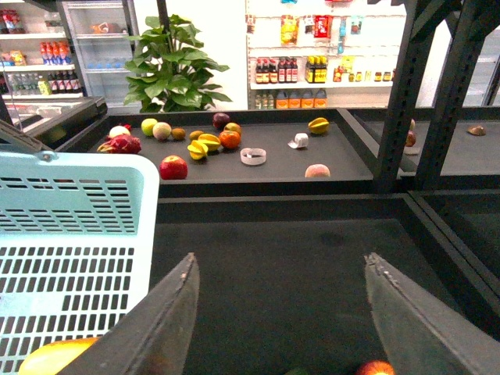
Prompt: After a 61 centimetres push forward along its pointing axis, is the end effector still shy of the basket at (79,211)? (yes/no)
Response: no

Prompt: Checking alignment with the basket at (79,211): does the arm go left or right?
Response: left

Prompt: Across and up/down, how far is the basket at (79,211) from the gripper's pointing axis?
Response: left by 25.5 centimetres, then down by 17.8 centimetres

